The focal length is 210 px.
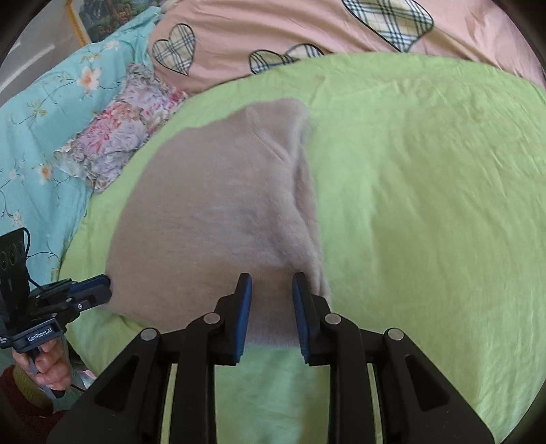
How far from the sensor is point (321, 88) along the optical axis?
305 mm

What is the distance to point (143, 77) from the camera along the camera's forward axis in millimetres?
499

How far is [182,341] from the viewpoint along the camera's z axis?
0.063 meters

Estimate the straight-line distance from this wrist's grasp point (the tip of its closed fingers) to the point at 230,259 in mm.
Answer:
32

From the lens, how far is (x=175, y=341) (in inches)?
2.70

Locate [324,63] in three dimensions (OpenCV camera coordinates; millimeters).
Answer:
(117, -352, 347)

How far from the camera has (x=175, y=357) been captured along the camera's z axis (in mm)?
64

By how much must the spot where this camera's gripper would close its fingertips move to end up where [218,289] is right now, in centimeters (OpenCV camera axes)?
(-3.5, 0.5, -0.1)

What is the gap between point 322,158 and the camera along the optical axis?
21.8 centimetres

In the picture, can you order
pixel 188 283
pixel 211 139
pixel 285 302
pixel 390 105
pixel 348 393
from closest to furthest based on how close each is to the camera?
pixel 348 393, pixel 285 302, pixel 188 283, pixel 211 139, pixel 390 105

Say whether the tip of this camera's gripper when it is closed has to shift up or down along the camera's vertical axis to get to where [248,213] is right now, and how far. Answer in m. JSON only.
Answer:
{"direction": "up", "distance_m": 0.044}

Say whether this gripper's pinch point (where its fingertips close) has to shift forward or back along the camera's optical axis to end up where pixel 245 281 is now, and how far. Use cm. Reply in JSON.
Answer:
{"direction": "back", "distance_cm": 2.0}

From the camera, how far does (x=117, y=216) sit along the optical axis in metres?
0.313

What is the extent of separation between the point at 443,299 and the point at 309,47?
1.765ft

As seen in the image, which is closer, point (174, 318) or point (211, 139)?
point (174, 318)

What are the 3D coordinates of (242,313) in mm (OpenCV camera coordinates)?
(-12, 38, 86)

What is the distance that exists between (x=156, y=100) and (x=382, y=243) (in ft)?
2.453

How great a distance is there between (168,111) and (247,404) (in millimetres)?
757

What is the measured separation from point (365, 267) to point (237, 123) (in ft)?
0.665

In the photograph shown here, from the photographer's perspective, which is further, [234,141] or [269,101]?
[269,101]

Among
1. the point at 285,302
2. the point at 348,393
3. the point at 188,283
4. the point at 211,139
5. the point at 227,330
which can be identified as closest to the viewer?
the point at 348,393

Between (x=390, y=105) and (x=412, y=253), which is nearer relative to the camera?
(x=412, y=253)

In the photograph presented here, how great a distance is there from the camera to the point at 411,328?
90 mm

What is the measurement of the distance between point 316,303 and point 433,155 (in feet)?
0.647

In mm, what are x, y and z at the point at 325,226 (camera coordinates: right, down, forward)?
(44, 1, 167)

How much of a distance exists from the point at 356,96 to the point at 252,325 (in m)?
0.341

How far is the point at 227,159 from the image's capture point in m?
0.175
